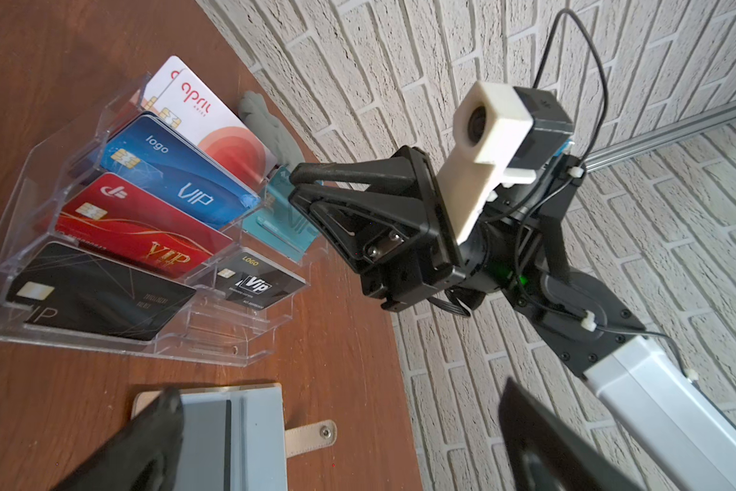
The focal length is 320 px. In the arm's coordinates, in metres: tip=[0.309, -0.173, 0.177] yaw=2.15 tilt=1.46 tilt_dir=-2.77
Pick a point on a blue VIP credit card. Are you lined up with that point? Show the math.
Blue VIP credit card: at (146, 155)
Going straight down, the gripper lands at: (3, 483)
Offset right in the image ~ -0.058 m, ignoring height (the point only appears right of the landing spot because of the viewpoint)
Offset up in the image ~ 0.114 m
Image right, in the arm's axes = (cos(yaw), sin(yaw)) = (cos(2.15), sin(2.15)) = (-0.547, 0.837)
Image up, in the arm's axes = (-sin(yaw), cos(yaw)) = (-0.837, -0.547)
Move = offset right * image right + offset up * image up = -0.058 * (-0.547, 0.837) + 0.114 * (-0.837, -0.547) = (-0.064, -0.111) m
New position = tip + move = (0.309, -0.173) + (-0.064, -0.111) = (0.245, -0.284) m
Distance to move = sqrt((-0.064)**2 + (-0.111)**2) = 0.128 m
Lined up (within 0.02 m)? 0.128 >= 0.02, so no
